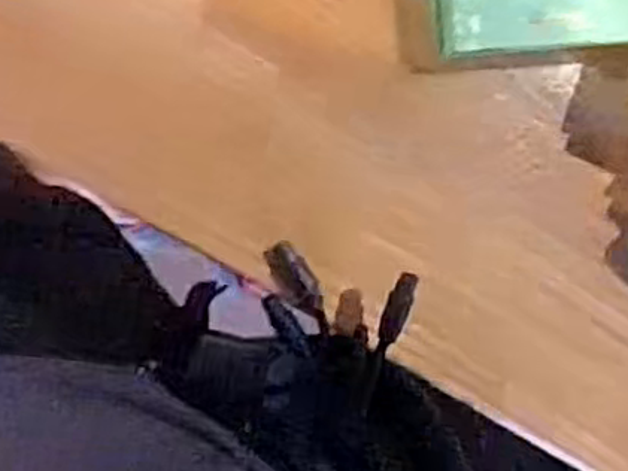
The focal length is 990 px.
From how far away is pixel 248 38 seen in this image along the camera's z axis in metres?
0.447

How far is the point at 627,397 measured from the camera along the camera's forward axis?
48.9 centimetres

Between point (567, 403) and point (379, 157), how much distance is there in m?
0.153

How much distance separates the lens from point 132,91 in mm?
452

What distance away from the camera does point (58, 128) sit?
453 millimetres

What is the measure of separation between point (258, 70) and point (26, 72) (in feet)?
0.348

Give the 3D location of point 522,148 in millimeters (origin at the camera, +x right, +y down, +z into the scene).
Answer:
(99, -42, 467)

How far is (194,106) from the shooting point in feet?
1.483

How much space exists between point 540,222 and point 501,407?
0.091 m

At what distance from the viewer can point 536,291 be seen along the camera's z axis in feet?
1.557

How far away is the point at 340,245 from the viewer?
18.18 inches

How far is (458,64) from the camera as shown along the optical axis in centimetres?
45.6

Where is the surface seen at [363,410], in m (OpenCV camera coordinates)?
(0.025, 0.088, 0.500)

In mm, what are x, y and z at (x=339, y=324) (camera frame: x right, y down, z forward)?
(12, 41, 461)

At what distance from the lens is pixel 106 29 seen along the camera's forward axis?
1.467ft
